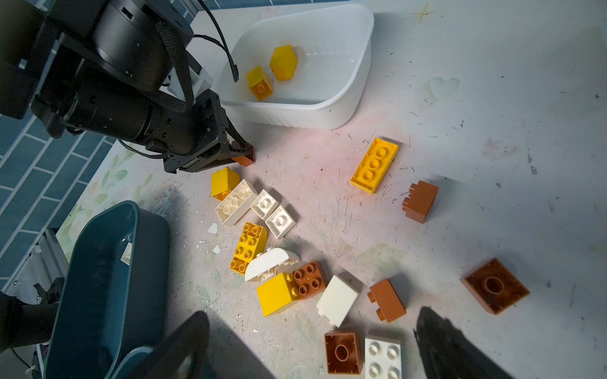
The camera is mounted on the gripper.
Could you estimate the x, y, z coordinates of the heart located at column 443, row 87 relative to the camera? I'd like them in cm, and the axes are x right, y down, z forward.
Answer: (17.5, -13.4, 27.7)
